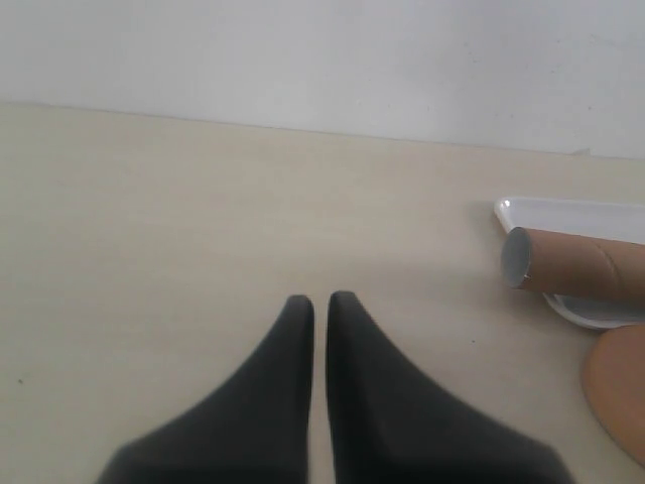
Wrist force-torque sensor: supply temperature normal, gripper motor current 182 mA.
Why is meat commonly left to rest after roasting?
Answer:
Resting allows the juices to redistribute, so that less liquid is lost when the meat is carved.
Please give distance of the surface at (589, 371) from the tray seen at (574, 214). No need to be exact.
Answer:
238 millimetres
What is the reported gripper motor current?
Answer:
The reported gripper motor current is 182 mA.
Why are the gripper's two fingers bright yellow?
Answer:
The gripper's two fingers are not bright yellow; they are black.
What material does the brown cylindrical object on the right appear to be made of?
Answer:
It appears to be made of cardboard.
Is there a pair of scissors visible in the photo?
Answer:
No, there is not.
